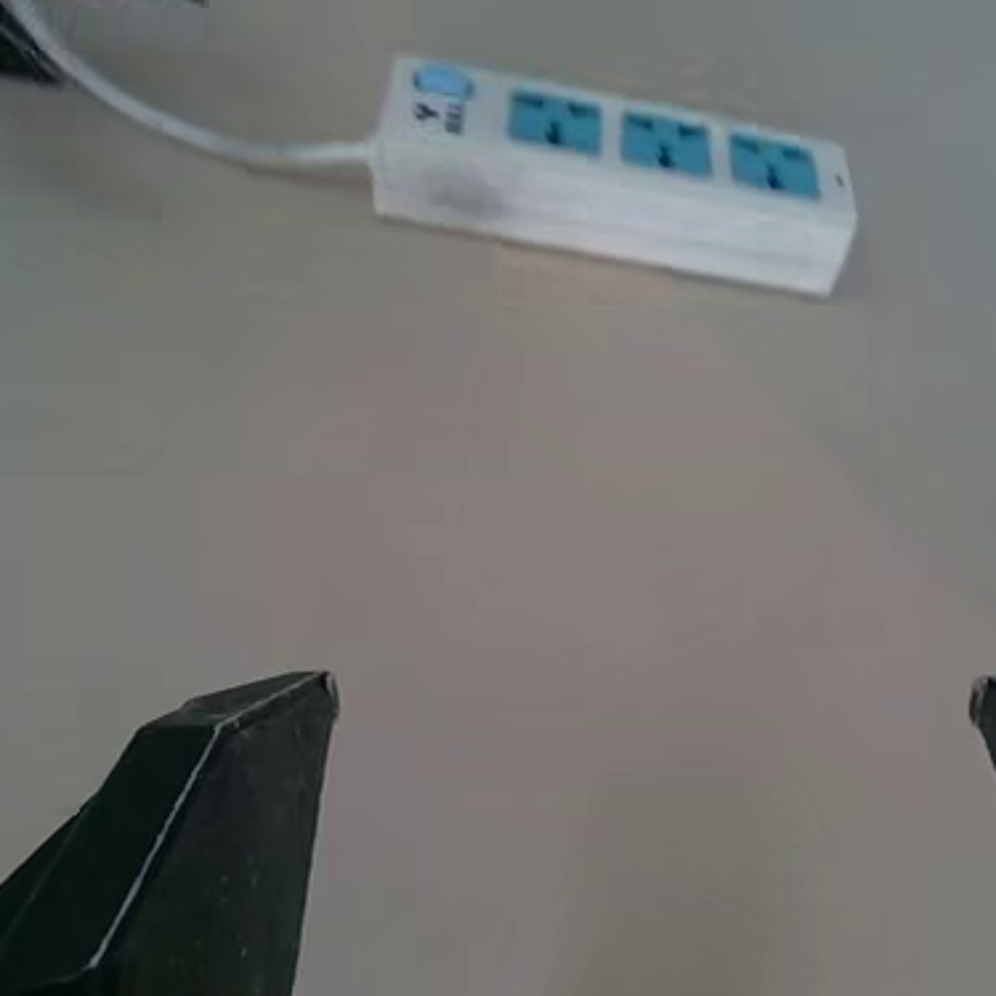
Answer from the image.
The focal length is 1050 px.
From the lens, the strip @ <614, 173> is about 378 millimeters away.
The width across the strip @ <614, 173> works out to 61 millimeters.
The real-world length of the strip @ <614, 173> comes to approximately 179 millimeters.
